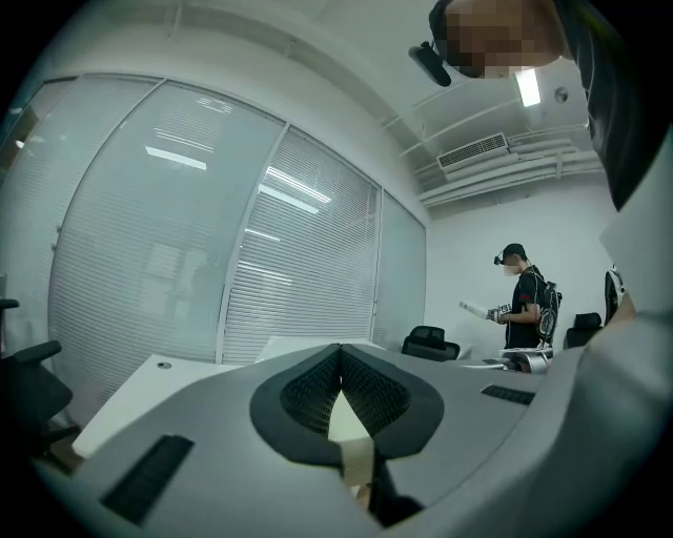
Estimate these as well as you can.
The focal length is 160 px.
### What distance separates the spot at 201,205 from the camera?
Roughly 59.2 cm.

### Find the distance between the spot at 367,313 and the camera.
I'd estimate 118.6 cm.

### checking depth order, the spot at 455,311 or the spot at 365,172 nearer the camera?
The spot at 365,172.

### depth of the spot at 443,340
The depth is 95.6 cm.

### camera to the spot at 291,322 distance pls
Approximately 83.8 cm.

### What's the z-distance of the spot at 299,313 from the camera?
That's 87.0 cm.

